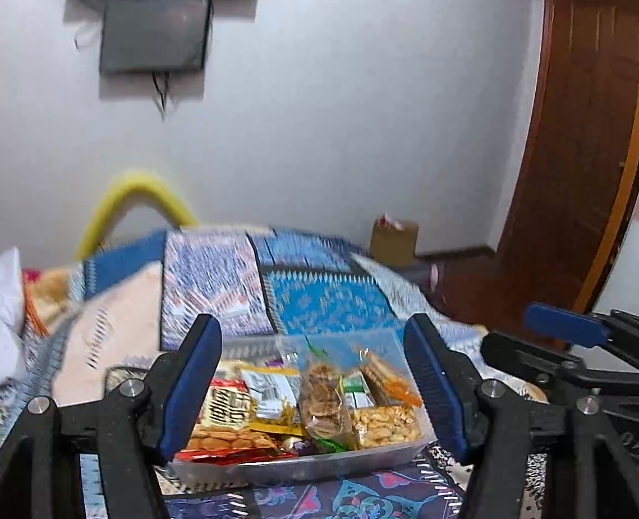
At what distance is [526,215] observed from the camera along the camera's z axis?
6.169 feet

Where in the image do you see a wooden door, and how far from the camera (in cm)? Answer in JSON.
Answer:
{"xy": [588, 122], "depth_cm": 134.8}

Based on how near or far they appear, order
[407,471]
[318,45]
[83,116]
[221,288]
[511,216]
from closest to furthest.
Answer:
[407,471]
[221,288]
[83,116]
[318,45]
[511,216]

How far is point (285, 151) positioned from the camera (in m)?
1.378

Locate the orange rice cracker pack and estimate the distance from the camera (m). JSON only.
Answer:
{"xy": [384, 377], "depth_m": 0.346}

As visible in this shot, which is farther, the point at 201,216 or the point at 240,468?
the point at 201,216

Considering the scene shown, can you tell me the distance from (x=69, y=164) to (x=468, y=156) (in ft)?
6.508

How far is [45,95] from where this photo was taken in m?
0.871

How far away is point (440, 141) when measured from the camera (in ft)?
5.423

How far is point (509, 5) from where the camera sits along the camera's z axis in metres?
1.381

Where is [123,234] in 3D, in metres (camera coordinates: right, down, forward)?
(-0.806, -0.090, 1.253)

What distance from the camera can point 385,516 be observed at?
0.877 ft

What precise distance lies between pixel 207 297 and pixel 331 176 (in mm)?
1110

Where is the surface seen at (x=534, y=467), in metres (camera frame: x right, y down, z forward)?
(0.248, 0.247, 0.289)

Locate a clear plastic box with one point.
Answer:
[313, 468]

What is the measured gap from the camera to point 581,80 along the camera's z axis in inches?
51.84

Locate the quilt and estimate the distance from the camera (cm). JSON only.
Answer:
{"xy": [325, 301], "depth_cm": 58.5}

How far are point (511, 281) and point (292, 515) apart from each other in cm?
216.0

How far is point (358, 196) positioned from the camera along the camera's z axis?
5.344 feet

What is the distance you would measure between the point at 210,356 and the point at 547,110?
223.1 cm

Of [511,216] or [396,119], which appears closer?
[396,119]
